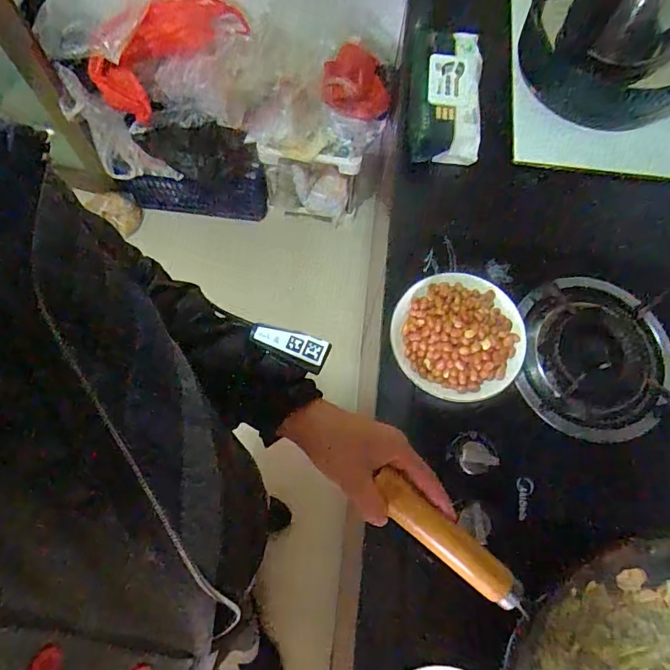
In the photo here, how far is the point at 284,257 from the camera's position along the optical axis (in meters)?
1.75

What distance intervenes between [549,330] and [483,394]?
0.15 m

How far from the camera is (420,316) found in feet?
2.07

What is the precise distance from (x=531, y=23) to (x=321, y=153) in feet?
1.88

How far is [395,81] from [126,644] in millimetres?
1211

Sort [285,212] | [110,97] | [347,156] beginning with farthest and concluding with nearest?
1. [285,212]
2. [347,156]
3. [110,97]

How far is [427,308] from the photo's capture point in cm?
63.0

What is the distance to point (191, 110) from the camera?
1205 mm

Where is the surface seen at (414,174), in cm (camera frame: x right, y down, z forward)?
(22.0, -44.5, 133.8)

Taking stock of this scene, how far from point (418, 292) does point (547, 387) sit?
8.48 inches

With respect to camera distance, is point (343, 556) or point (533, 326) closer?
point (533, 326)

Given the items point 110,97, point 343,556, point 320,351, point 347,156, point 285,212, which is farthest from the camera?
point 285,212

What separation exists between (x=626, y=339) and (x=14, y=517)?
71.6cm

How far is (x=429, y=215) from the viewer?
1.47 m

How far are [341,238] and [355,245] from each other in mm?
59

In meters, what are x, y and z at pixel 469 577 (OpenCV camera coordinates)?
(0.118, 0.212, 0.422)

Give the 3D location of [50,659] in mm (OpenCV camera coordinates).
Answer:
(-109, 124, 185)

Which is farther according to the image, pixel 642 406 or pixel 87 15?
pixel 87 15

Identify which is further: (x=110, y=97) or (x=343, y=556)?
(x=110, y=97)

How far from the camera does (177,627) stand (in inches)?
9.03

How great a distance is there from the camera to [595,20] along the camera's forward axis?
72.3 cm

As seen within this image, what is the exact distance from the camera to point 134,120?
3.856ft

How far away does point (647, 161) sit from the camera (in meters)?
0.92
